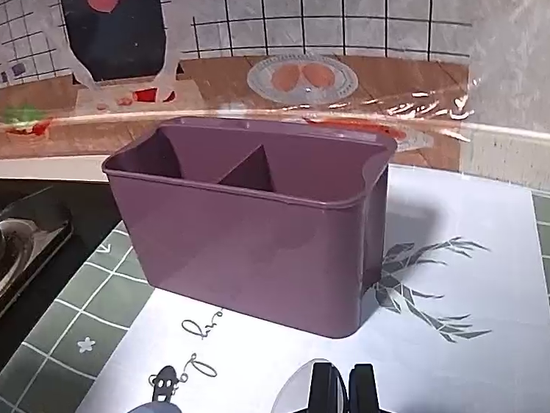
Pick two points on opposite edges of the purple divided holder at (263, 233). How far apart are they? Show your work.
Physical span ≈ 13.8 cm
Opposite edges: (229, 310), (254, 120)
Span in pixels = √((254 − 229)² + (310 − 120)²) = 192 px
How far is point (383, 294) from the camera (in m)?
0.328
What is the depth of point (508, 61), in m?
0.371
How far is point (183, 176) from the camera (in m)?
0.349
